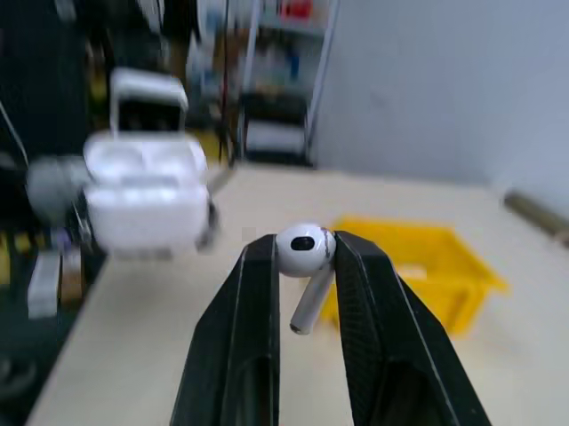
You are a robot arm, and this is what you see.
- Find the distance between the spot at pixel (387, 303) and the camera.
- 65 mm
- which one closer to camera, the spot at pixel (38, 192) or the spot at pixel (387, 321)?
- the spot at pixel (387, 321)
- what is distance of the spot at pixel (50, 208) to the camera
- 300 mm
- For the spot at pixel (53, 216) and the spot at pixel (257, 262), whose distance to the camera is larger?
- the spot at pixel (53, 216)
